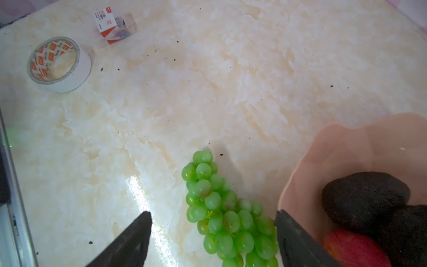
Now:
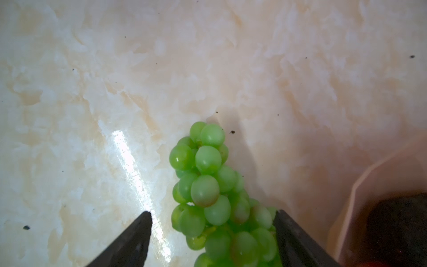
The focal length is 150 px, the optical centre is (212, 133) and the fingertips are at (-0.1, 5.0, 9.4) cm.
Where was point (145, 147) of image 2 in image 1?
[165, 174]
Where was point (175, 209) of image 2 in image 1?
[188, 209]
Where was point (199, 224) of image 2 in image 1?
[203, 211]
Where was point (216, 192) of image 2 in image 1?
[209, 188]
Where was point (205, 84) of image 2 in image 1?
[199, 127]
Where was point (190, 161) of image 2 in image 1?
[194, 175]
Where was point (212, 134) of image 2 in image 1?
[204, 156]
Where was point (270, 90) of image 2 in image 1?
[242, 123]
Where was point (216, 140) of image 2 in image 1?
[207, 159]
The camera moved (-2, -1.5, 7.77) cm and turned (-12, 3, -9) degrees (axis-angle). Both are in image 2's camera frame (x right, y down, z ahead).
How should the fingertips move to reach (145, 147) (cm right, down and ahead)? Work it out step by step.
Same point in image 1: (165, 174)
Lens distortion: small, but non-square pixels can throw off triangulation
Depth by eye ≈ 14.8 cm
Right of the camera = (x − centre x) × depth / focal length = (145 − 212) × 14.8 / 150 = -6.6 cm
Down from the camera = (y − centre y) × depth / focal length = (147 − 133) × 14.8 / 150 = 1.4 cm
Offset = (right, down, depth) − fingertips = (-6.6, 1.4, 14.8) − (-0.1, 5.0, 9.4) = (-6.5, -3.6, 5.4) cm
If I closed now, would that point be between the fingertips? no
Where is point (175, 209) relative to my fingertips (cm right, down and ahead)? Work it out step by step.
Same point in image 1: (188, 209)
Lens distortion: small
With the camera's turn undone = (188, 209) rotated by (12, -3, 9) degrees = (173, 169)
Parallax in y = 169 − 209 = -40 px
Pixels from centre = 169 − 133 = 36 px
Depth = (focal length × move down − pixels from centre × move ahead) / parallax = (150 × (-1.5) − 36 × 7.77) / (-40) = (-225 − 279.72) / (-40) = -504.72 / (-40) = 12.6 cm
Right of the camera ≈ -3.1 cm
Down from the camera ≈ 6.0 cm
Offset = (right, down, depth) − fingertips = (-3.1, 6.0, 12.6) − (-0.1, 5.0, 9.4) = (-3.0, 1.0, 3.2) cm
If I closed now, would that point be between the fingertips? no
